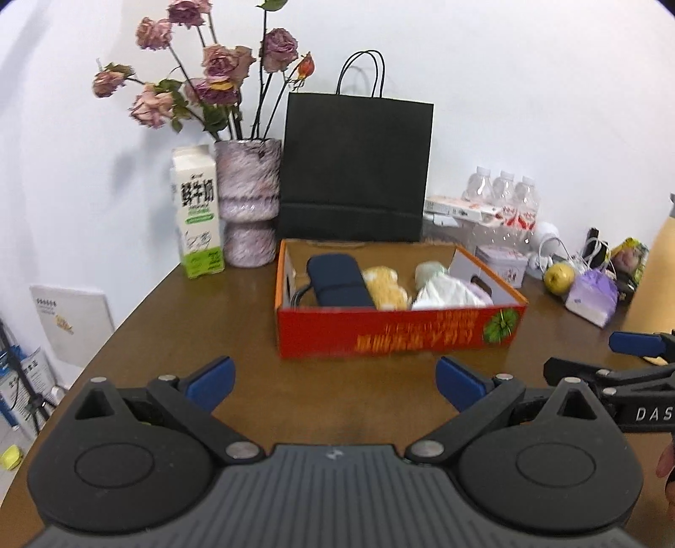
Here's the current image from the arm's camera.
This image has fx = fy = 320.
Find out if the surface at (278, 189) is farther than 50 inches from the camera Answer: nope
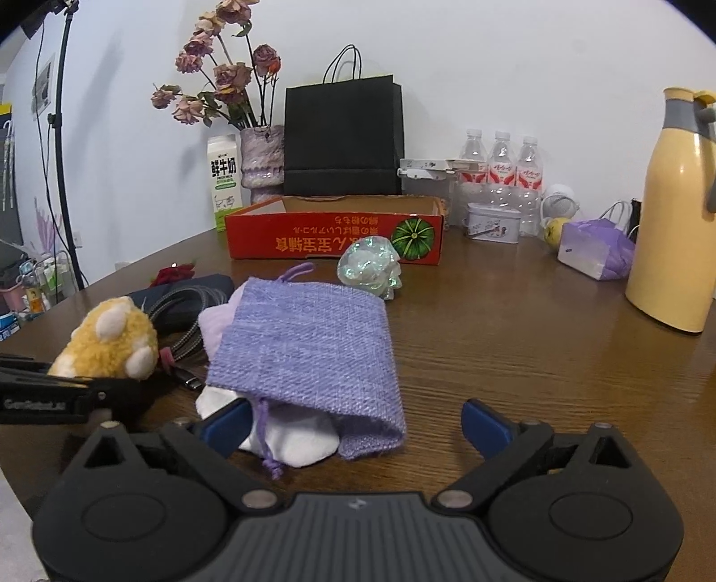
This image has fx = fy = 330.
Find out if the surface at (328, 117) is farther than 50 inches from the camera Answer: nope
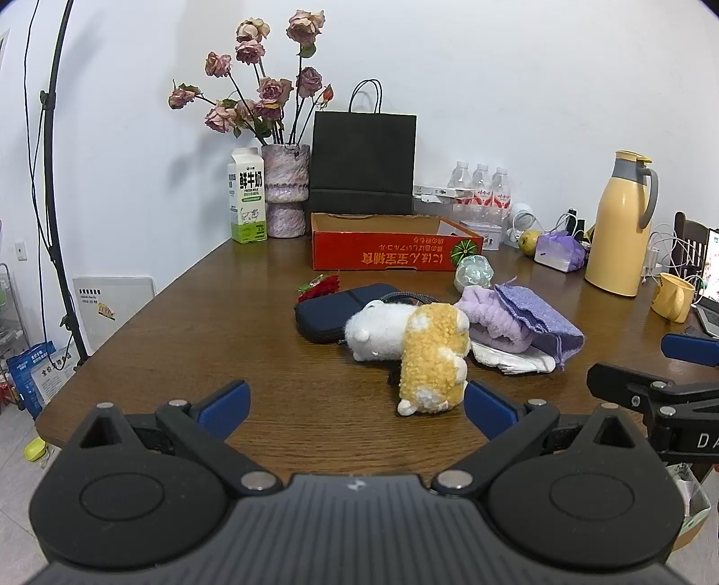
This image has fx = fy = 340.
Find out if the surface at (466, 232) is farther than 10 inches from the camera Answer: yep
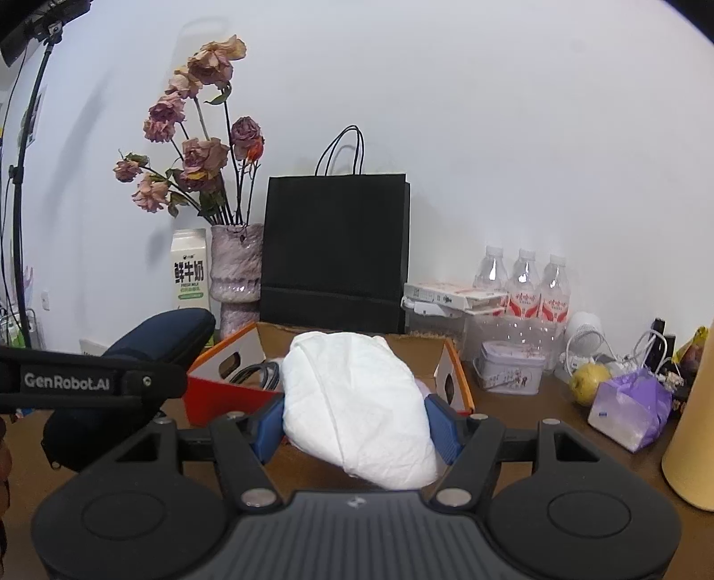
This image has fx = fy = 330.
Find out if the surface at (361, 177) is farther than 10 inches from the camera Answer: yep
